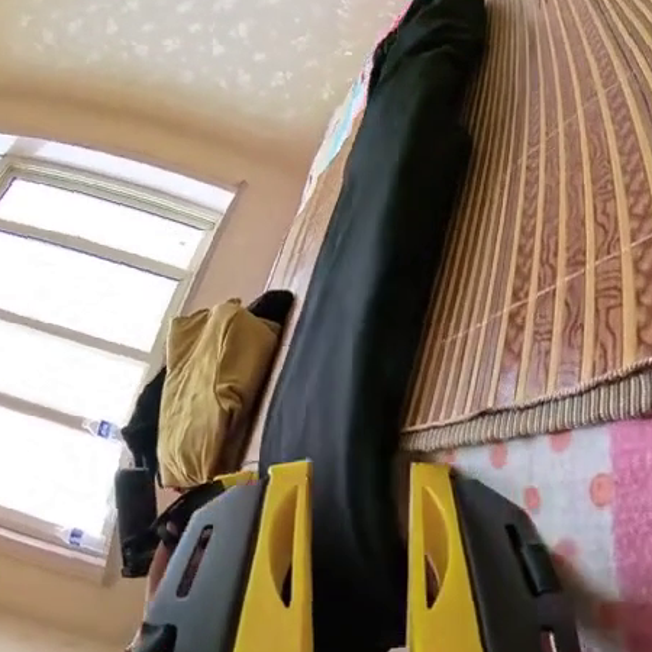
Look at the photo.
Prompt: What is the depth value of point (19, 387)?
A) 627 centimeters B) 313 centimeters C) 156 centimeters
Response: C

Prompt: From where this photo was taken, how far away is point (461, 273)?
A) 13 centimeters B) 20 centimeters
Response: B

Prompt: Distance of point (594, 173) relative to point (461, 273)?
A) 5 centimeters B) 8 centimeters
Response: B

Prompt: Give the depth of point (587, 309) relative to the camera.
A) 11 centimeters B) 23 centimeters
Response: A

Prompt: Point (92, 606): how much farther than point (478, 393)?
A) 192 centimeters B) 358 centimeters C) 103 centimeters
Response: C

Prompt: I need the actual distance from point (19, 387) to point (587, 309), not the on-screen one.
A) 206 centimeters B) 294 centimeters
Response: A

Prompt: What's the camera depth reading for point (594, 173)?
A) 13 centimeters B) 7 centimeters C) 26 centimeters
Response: A

